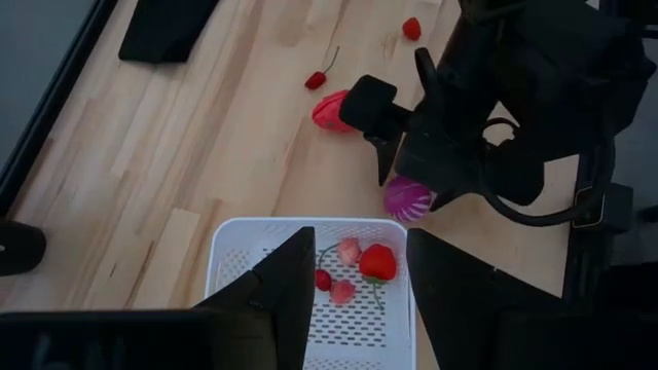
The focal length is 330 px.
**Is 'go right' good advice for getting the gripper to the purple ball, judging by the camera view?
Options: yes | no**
yes

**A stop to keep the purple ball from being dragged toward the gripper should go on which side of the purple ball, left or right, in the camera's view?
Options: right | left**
left

